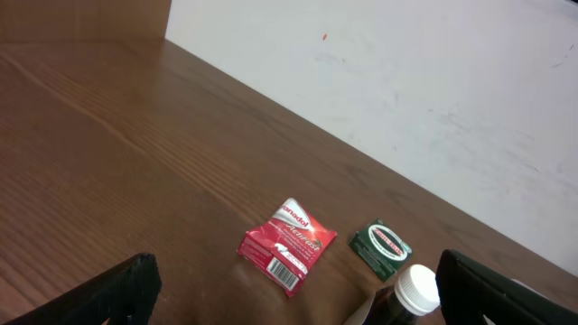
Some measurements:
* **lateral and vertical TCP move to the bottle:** Right: 3.1 inches, down: 4.3 inches.
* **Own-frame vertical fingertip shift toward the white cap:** Down.
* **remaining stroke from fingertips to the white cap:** 2.9 inches.
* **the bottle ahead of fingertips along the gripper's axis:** 2.8 inches.
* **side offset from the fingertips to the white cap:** Right: 3.4 inches.
